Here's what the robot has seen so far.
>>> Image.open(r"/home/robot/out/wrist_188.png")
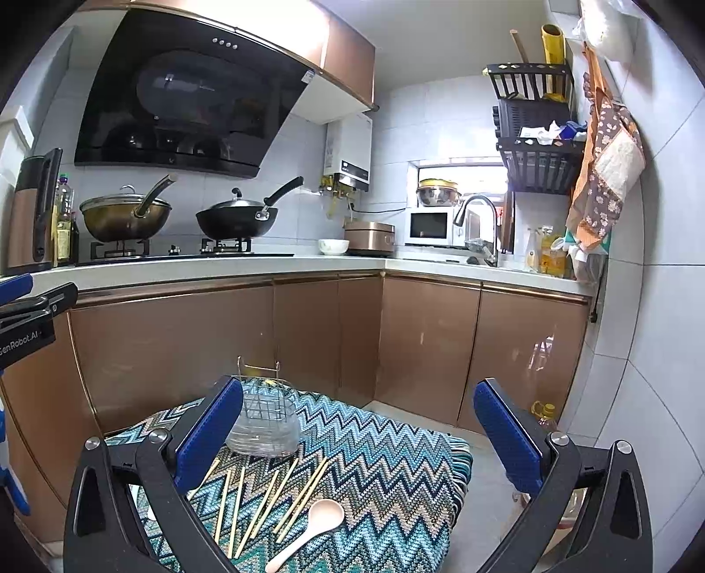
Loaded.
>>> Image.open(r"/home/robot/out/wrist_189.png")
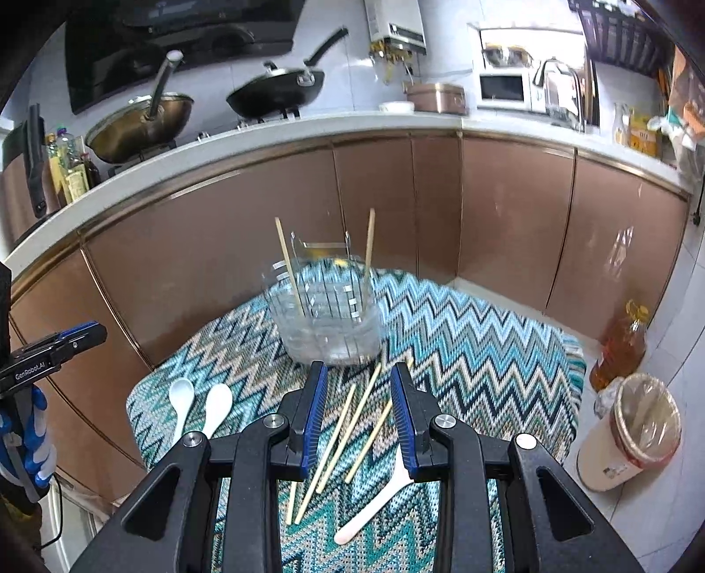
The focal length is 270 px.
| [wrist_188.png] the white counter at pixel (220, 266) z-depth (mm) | 593 |
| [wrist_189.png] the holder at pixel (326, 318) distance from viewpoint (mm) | 323 |
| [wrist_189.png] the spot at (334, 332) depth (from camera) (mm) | 335 |
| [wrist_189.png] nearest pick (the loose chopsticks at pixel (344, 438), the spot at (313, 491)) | spot at (313, 491) |
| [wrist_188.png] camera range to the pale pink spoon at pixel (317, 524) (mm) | 271 |
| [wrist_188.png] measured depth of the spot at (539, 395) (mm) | 849 |
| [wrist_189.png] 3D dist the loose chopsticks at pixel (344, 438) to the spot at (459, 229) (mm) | 1015 |
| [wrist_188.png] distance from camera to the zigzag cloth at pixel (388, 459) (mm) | 438 |
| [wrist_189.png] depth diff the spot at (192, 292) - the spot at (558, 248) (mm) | -296 |
